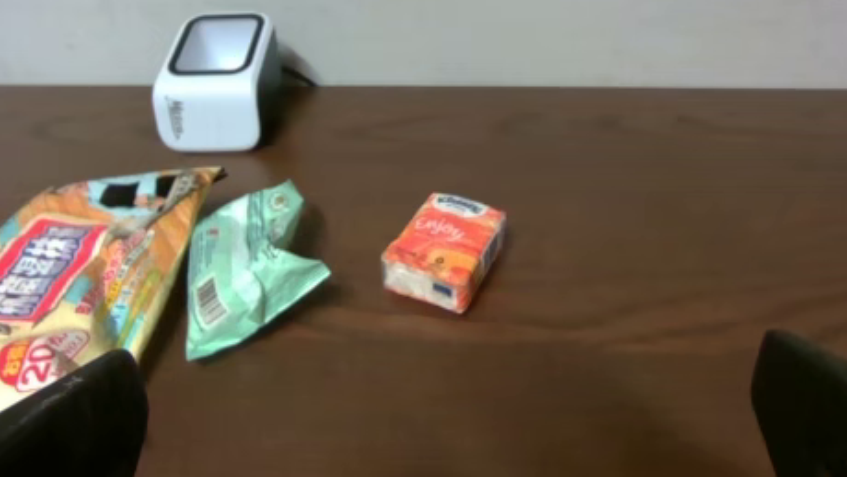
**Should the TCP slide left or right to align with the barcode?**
left

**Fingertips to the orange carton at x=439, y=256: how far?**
0.236 metres

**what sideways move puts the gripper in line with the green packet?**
0.098 metres to the left

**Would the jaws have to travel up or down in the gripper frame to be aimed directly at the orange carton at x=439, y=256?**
down

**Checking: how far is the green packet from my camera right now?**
0.311 metres

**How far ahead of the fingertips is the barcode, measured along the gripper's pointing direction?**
0.181 metres

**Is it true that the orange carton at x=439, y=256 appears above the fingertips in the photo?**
yes

